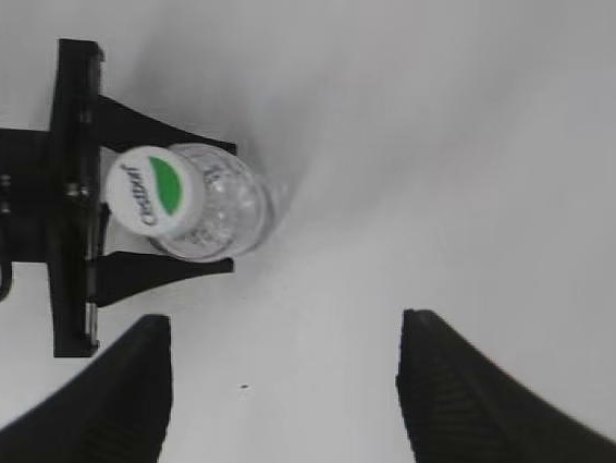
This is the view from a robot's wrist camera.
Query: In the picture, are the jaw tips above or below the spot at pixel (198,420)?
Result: above
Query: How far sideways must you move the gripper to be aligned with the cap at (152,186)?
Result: left: 4.5 cm
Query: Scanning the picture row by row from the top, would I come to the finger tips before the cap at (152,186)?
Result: no
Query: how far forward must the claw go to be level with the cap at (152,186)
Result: 7.7 cm
